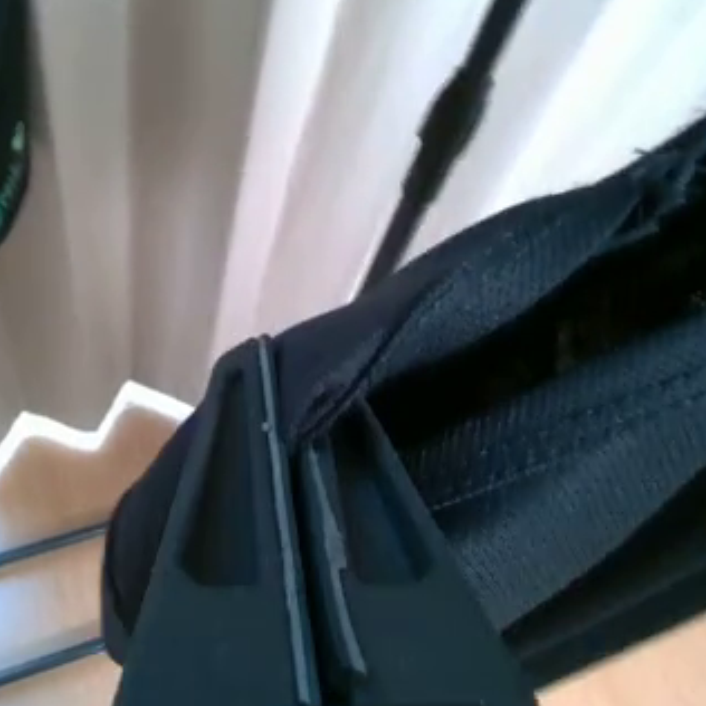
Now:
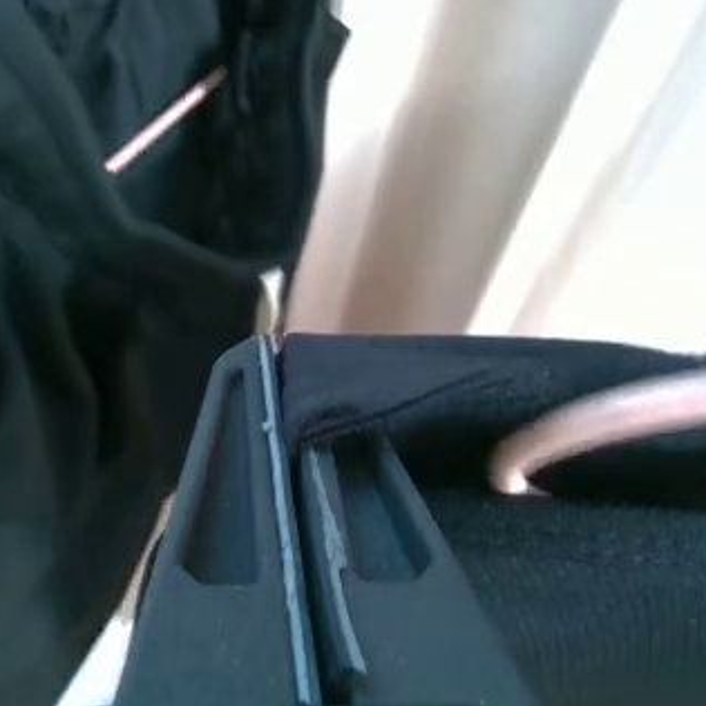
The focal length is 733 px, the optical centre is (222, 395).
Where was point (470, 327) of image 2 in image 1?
[256, 93]
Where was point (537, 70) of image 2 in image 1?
out of view
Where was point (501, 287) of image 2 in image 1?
[281, 40]
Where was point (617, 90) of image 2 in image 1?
out of view
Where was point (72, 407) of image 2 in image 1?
out of view
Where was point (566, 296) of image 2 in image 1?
[362, 55]
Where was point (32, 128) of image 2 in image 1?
out of view
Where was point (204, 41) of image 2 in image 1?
out of view
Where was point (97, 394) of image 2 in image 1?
out of view
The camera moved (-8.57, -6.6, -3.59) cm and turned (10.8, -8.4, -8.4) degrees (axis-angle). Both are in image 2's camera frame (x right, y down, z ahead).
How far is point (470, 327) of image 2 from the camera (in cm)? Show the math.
Same point in image 1: (256, 93)
Lens distortion: small
With the camera's turn undone = (256, 93) rotated by (-10.8, 8.4, 8.4) degrees = (393, 255)
Disparity in x = 393 - 470 = -77 px
Pixels from centre = 393 - 222 = 171 px
Depth = (focal length * move right - pixels from centre * move ahead) / disparity = (733 * (-8.57) - 171 * (-3.59)) / (-77) = (-6281.81 - (-613.89)) / (-77) = -5667.92 / (-77) = 73.6 cm
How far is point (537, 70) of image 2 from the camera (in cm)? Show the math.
Same point in image 1: out of view, so can't triangulate
Depth: about 54.5 cm
